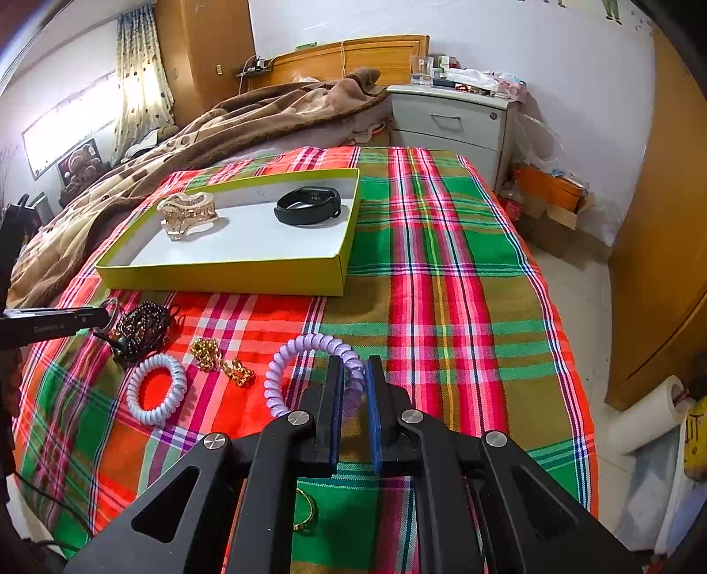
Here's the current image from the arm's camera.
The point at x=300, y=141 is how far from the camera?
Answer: Close to 25 in.
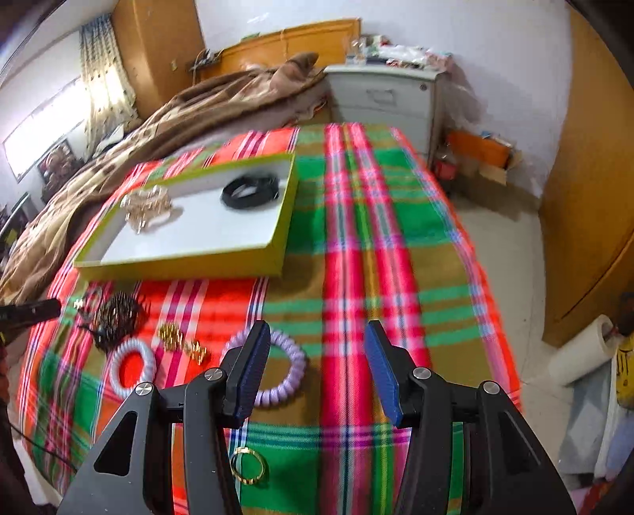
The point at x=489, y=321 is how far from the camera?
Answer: Close to 5 in.
